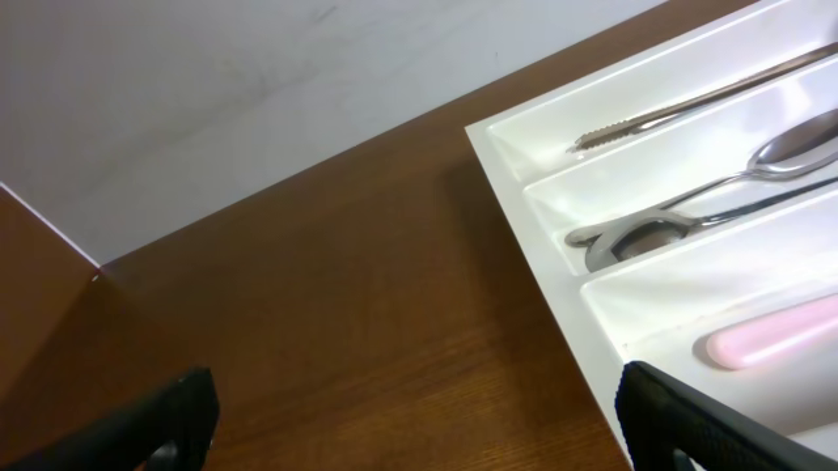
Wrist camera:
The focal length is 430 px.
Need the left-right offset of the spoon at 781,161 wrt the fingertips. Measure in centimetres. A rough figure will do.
Right 24 cm.

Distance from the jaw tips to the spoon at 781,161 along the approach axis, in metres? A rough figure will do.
0.20 m.

